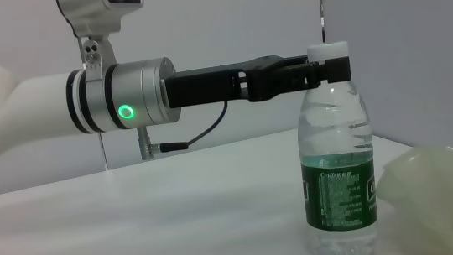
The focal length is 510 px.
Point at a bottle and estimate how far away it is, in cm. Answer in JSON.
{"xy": [333, 132], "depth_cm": 39.4}
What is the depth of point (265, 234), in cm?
49.4
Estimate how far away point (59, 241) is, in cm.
54.4
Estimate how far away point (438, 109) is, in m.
0.657
